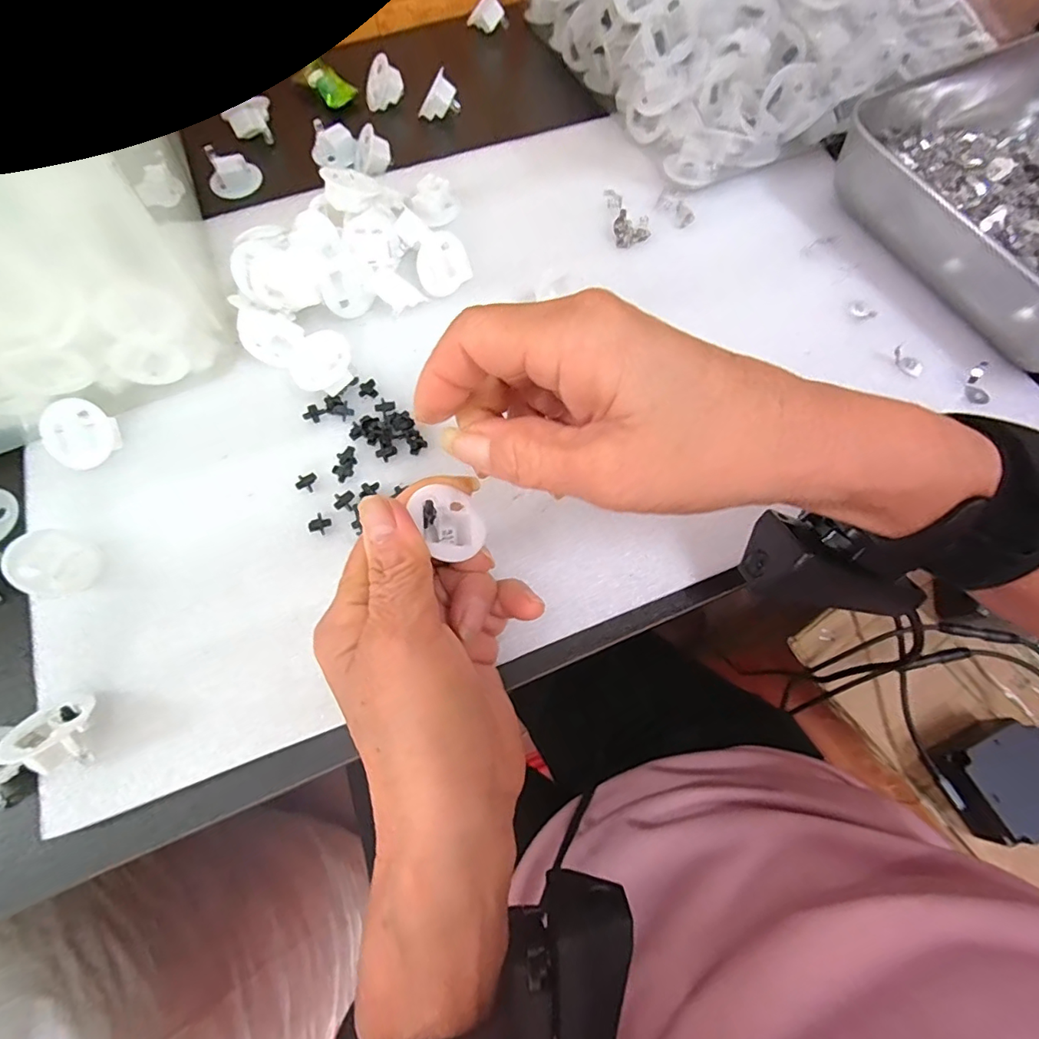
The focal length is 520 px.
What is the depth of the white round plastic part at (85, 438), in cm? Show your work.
Endpoints: (38, 434), (121, 434)
Physical span ≈ 4.1 cm
Apparent span = 121 − 38 = 83 px
Distance from the camera = focal length × physical span ÷ apparent span = 520 × 4.1 ÷ 83 = 25.7 cm
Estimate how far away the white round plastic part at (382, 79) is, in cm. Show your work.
Endpoints: (383, 52), (383, 112)
Physical span ≈ 4.3 cm
Apparent span = 112 − 52 = 60 px
Distance from the camera = focal length × physical span ÷ apparent span = 520 × 4.3 ÷ 60 = 37.3 cm
